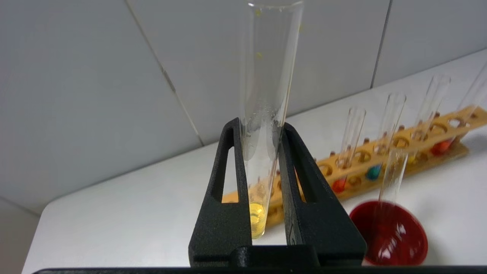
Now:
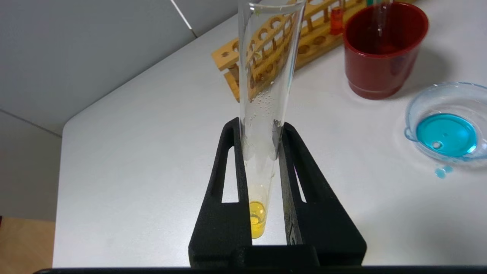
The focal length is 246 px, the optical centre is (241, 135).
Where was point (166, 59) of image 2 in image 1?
[169, 161]
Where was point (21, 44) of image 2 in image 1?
[29, 139]
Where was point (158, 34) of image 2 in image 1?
[166, 139]
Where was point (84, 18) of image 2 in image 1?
[99, 123]
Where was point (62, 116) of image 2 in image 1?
[47, 197]
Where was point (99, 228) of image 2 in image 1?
out of view
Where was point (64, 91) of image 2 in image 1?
[58, 177]
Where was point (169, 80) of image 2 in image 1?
[167, 186]
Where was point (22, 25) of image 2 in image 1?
[37, 125]
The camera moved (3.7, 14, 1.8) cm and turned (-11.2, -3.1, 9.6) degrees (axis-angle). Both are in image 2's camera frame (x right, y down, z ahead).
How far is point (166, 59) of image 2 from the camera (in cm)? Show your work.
Same point in image 1: (169, 161)
Lens distortion: small
Corrected for the turn = (169, 161) rotated by (11.2, 3.1, -9.6) degrees = (185, 123)
Shift in y = 123 - 59 = 64 px
Pixels from centre = 123 - 135 = -12 px
Depth = (focal length · move down - pixels from centre · move ahead) / shift = (246 · 14 - (-12) · 1.8) / 64 = (3444 - (-21.6)) / 64 = 3465.6 / 64 = 54.1 cm
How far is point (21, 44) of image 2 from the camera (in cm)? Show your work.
Same point in image 1: (29, 139)
Lens distortion: small
Corrected for the turn = (29, 139) rotated by (11.2, 3.1, -9.6) degrees = (50, 125)
Shift in y = 125 - 44 = 81 px
Pixels from centre = 125 - 135 = -10 px
Depth = (focal length · move down - pixels from centre · move ahead) / shift = (246 · 14 - (-10) · 1.8) / 81 = (3444 - (-18)) / 81 = 3462 / 81 = 42.7 cm
